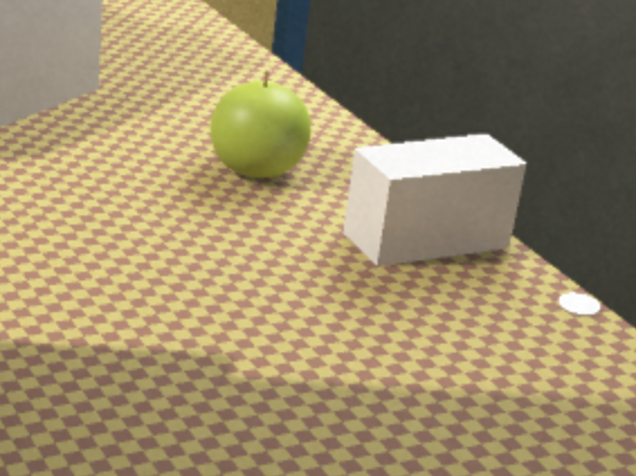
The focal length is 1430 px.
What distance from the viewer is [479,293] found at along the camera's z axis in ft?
2.58

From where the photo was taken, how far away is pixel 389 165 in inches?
31.19

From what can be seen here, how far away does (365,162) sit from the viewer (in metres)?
0.80

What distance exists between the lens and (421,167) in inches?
31.27

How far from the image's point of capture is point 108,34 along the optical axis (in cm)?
107.7
